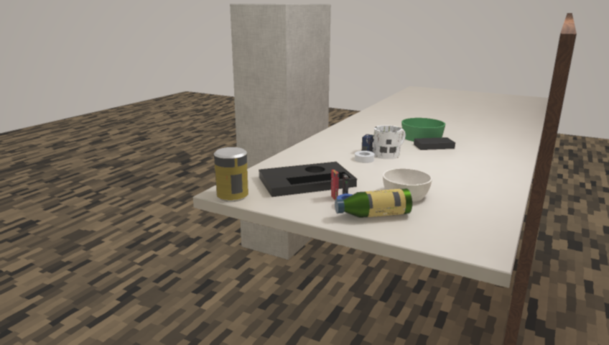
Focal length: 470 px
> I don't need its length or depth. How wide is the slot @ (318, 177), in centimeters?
~4.7 cm
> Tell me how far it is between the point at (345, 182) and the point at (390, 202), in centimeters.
~13.3 cm
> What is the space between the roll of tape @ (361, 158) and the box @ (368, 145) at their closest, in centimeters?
~0.9 cm
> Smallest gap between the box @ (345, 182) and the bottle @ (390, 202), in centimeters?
~6.4 cm
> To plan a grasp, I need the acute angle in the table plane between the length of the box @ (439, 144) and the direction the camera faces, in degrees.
~82 deg
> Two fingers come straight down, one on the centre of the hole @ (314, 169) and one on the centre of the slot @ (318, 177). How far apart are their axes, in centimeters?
~6.4 cm
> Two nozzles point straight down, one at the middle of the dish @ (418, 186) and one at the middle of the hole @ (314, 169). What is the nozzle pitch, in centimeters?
~24.3 cm
